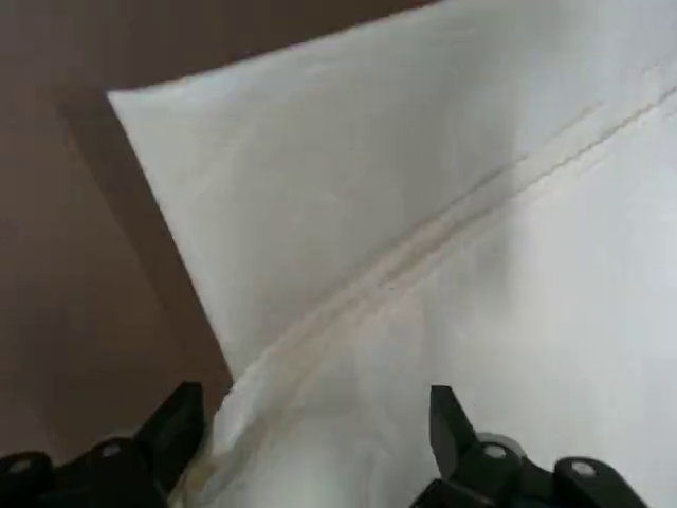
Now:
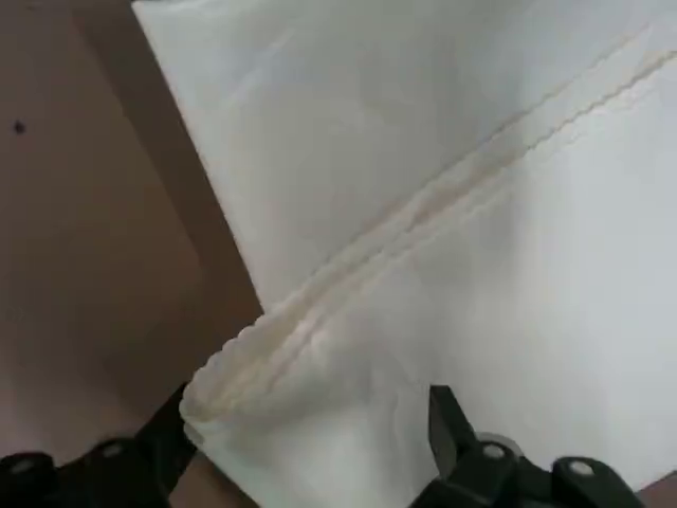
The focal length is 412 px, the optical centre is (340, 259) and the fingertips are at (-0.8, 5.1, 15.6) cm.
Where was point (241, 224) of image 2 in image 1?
[212, 296]
